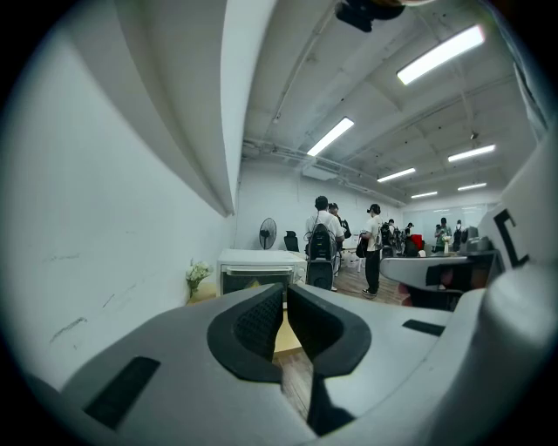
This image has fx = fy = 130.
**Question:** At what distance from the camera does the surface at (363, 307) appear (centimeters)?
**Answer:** Its depth is about 6.0 cm.

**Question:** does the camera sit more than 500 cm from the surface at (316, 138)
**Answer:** no

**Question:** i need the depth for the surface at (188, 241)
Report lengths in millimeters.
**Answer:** It's roughly 618 mm from the lens.

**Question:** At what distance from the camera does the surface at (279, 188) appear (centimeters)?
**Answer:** 372.0 cm or so.

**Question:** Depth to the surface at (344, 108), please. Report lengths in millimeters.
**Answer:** Roughly 1759 mm.

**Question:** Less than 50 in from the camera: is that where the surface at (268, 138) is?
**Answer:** no

